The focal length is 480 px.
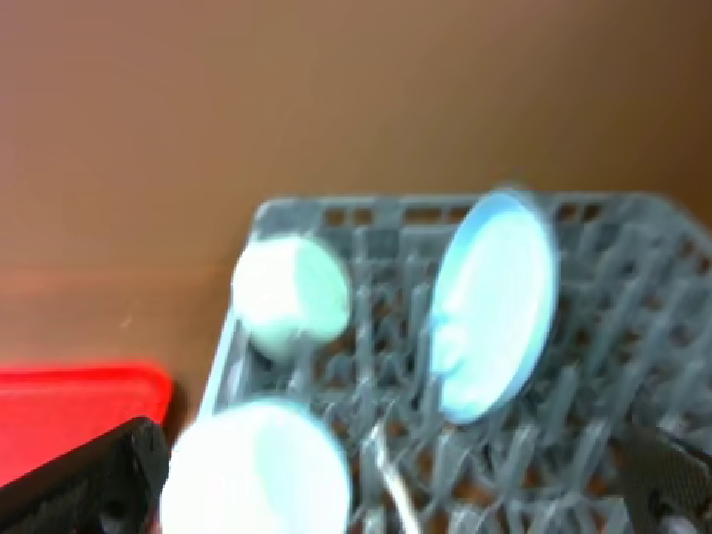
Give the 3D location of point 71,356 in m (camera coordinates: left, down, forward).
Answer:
(0.292, 0.092, 0.514)

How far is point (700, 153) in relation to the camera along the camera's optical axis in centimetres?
56.3

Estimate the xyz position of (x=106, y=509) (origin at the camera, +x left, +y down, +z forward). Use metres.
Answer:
(0.041, 0.039, 0.081)

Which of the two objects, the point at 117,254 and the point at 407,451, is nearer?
the point at 407,451

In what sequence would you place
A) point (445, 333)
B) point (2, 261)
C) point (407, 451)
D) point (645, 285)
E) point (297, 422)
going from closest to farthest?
point (297, 422) → point (407, 451) → point (445, 333) → point (645, 285) → point (2, 261)

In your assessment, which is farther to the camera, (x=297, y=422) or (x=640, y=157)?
(x=640, y=157)

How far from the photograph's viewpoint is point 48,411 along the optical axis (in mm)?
458

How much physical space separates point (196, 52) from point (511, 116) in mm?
338

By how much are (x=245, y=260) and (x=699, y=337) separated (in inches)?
17.72

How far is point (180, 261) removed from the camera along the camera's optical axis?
0.629 meters

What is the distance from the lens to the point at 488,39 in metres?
0.484

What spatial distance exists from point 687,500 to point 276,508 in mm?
235

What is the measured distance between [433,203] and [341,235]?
117 millimetres

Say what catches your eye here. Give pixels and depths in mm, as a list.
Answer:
- mint-green bowl (291, 289): 405 mm
- pale blue plate (491, 303): 404 mm
- pale blue bowl (261, 467): 273 mm
- pegs (617, 370): 447 mm

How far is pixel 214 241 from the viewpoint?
0.613m

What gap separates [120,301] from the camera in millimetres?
586

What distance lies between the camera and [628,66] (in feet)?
1.644

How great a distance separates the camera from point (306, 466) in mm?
301
